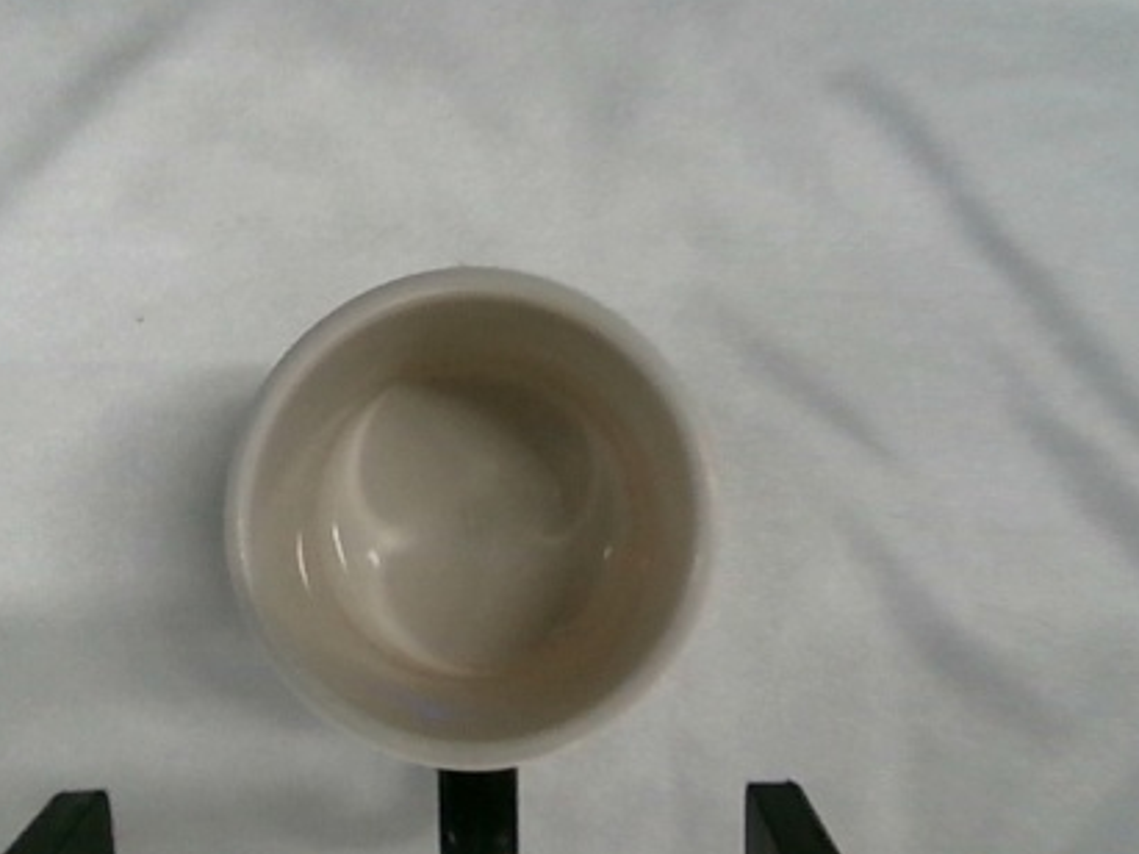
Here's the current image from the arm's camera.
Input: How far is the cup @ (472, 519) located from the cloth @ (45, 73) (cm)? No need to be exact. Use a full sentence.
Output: A string stretched from the cup @ (472, 519) to the cloth @ (45, 73) would measure 17 centimeters.
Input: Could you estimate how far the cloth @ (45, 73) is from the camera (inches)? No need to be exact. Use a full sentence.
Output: The cloth @ (45, 73) sits 11 inches from the camera.
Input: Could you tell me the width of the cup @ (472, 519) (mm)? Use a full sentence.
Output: The span of the cup @ (472, 519) from edge to edge is 103 millimeters.
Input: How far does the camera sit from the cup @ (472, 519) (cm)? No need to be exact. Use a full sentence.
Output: Relative to the camera, the cup @ (472, 519) sits at a depth of 28 centimeters.
